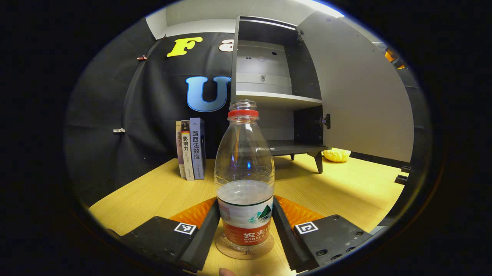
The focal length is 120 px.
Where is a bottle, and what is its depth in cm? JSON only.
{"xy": [245, 169], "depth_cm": 9.9}
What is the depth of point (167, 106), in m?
0.691
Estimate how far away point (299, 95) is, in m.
0.589
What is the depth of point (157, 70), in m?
0.624
